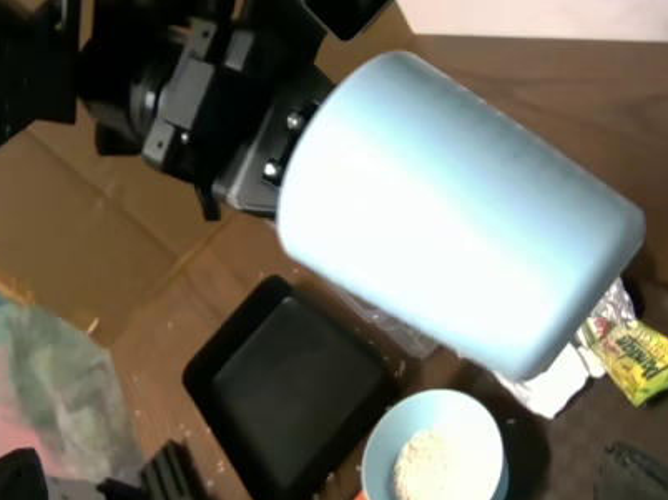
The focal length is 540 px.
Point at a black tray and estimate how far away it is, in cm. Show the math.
Location: (291, 387)
Opposite edges: (229, 456), (338, 326)
Apparent size = √((338 − 229)² + (456 − 326)²) = 170 px
True size ≈ 19.3 cm
Distance = focal length × true size ÷ apparent size = 540 × 19.3 ÷ 170 = 61.3 cm
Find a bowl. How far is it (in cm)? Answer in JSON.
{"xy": [439, 407], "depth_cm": 45.3}
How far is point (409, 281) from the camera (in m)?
0.145
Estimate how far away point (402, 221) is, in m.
0.140
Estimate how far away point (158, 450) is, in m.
0.676
